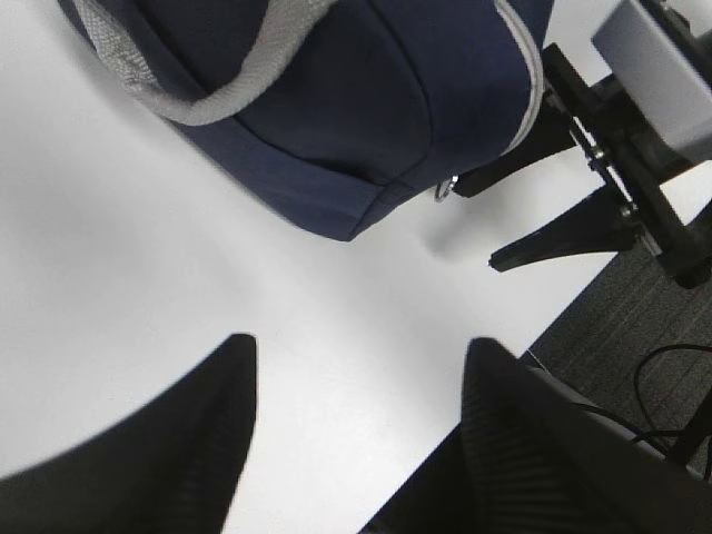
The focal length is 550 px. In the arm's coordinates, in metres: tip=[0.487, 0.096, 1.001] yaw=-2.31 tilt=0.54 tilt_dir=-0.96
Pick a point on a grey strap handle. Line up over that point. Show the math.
Grey strap handle: pixel (115, 41)
Going straight down, the gripper lands at: (320, 367)
Gap right in the image ~ -0.095 m
Gap up in the image ~ 0.142 m
Image right, in the arm's axes = (cos(yaw), sin(yaw)) = (cos(-2.31), sin(-2.31)) = (-0.674, -0.739)
Image up, in the arm's axes = (-sin(yaw), cos(yaw)) = (0.739, -0.674)
Move = gap right * image right + gap up * image up = -0.095 * (-0.674, -0.739) + 0.142 * (0.739, -0.674) = (0.169, -0.026) m
Target = tip + move = (0.487, 0.096) + (0.169, -0.026) = (0.656, 0.070) m
Length of the move = sqrt(0.169**2 + (-0.026)**2) = 0.171 m
Already lined up (within 0.02 m)? 0.171 >= 0.02, so no
